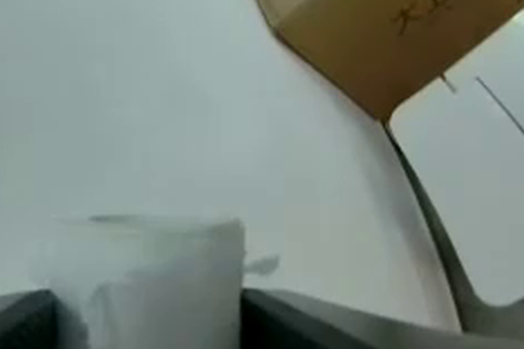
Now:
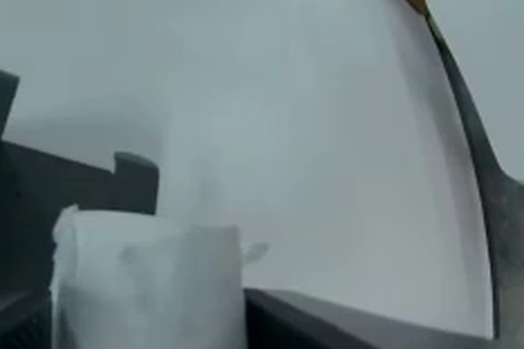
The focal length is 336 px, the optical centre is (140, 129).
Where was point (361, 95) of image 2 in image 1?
[338, 244]
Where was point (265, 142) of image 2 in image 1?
hidden
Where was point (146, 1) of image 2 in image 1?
[122, 204]
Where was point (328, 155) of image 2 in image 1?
hidden
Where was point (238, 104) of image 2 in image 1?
hidden
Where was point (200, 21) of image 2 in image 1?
[180, 215]
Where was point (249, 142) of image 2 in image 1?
out of view
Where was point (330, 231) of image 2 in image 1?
out of view
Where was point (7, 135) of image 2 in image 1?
out of view
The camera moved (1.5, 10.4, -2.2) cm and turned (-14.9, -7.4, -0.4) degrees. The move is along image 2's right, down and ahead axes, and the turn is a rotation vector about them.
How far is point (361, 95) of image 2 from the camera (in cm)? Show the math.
In image 1: (338, 244)
Lens distortion: too large to triangulate
Depth ≈ 42.7 cm
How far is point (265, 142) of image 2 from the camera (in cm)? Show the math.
In image 1: hidden, so can't triangulate
Depth ≈ 29.6 cm
